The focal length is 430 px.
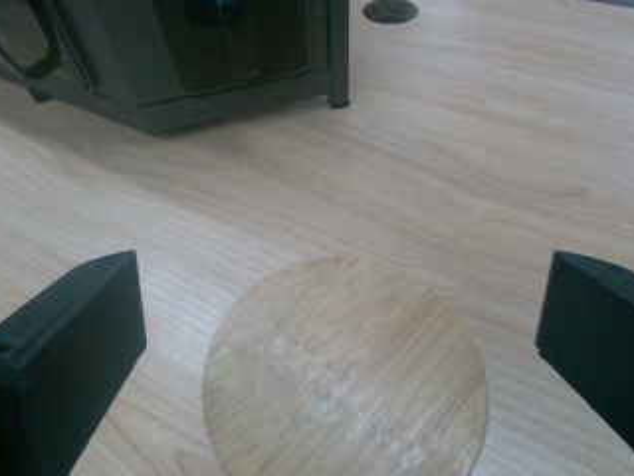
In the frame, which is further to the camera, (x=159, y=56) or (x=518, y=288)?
(x=159, y=56)

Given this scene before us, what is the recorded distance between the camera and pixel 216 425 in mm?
93

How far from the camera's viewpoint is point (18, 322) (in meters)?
0.064

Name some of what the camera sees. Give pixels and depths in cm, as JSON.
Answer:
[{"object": "wooden-lidded jar", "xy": [345, 365], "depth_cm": 10.1}]

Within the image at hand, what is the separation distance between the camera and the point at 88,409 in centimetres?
7.2

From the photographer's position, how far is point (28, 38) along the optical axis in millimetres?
245

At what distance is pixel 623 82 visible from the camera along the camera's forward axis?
1.003 ft

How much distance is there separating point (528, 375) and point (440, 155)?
13.8 cm

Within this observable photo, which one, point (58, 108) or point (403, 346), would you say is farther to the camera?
point (58, 108)

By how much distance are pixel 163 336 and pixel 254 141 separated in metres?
0.140

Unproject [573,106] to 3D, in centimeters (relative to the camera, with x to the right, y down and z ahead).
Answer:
(17.1, -8.8, 29.2)

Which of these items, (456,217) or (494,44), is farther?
(494,44)

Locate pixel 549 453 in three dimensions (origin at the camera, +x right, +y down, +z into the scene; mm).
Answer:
(89, 82, 166)

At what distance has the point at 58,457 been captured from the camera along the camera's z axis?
6.4 cm

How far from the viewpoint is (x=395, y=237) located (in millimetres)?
232

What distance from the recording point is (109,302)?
7.9 centimetres

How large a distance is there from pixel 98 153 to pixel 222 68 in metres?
0.106

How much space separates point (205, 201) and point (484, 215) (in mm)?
159
